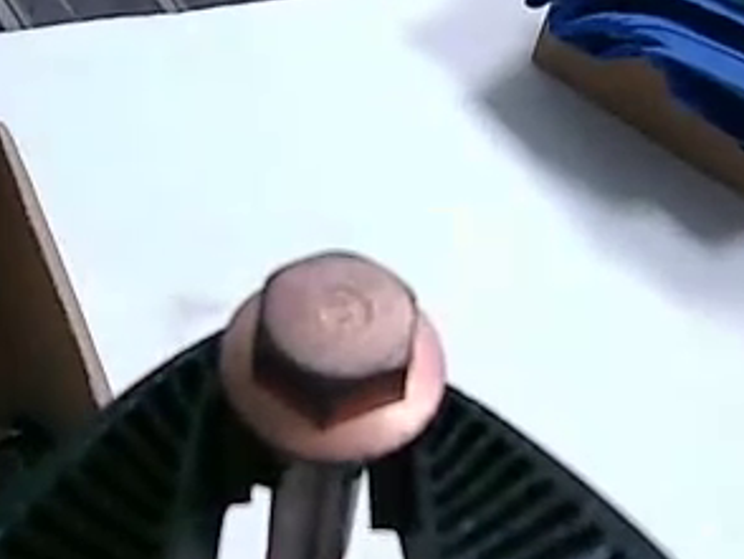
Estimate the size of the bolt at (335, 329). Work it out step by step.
True size ≈ 1.8 cm
Edge pixels: (322, 426), (347, 253)
Apparent size = √((347 − 322)² + (426 − 253)²) = 175 px
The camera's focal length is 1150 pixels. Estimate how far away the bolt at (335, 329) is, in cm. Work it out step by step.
Depth = focal length × true size / apparent size = 1150 × 1.8 / 175 = 11.8 cm
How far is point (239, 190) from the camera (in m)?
0.379
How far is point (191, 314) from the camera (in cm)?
33.9
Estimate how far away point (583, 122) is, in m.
0.455
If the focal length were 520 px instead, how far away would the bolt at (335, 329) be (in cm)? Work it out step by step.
Depth = focal length × true size / apparent size = 520 × 1.8 / 175 = 5.3 cm
